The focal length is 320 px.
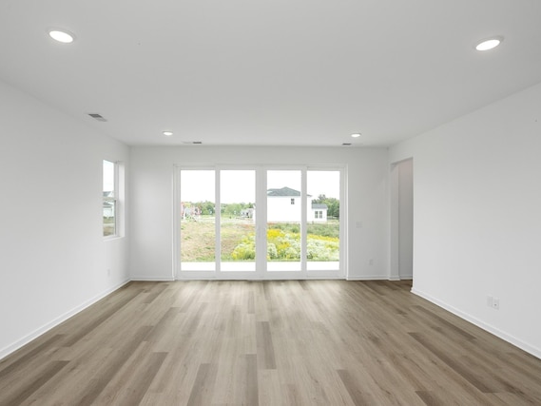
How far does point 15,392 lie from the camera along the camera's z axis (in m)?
2.34

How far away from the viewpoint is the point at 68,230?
3.92 m

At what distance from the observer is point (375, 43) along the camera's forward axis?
2232 millimetres

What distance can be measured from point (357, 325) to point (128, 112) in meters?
3.75

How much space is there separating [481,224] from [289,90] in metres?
2.72

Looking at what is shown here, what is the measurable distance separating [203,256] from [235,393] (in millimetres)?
3881

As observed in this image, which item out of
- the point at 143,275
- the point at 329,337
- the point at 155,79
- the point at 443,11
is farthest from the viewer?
the point at 143,275

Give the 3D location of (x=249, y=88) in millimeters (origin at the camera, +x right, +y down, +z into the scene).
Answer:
(-205, -1103, 3061)

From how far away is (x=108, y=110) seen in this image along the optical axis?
375 centimetres

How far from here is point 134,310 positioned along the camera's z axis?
4229 millimetres

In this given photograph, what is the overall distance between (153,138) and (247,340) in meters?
3.62

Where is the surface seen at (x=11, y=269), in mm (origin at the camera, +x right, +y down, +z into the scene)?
(-2466, 635, 2968)

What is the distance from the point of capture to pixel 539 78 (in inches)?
114

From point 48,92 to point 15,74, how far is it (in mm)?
447

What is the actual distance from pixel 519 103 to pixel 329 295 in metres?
3.45

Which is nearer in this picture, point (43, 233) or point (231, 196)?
point (43, 233)

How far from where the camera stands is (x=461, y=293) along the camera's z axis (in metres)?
4.07

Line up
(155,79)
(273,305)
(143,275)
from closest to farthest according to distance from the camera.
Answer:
(155,79) < (273,305) < (143,275)

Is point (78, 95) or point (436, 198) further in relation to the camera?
point (436, 198)

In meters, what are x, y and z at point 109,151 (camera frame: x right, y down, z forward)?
(-2.62, -0.83, 5.10)

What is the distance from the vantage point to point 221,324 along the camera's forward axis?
3744 millimetres

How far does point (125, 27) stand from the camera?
2.00 meters

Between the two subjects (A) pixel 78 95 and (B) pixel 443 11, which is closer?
(B) pixel 443 11
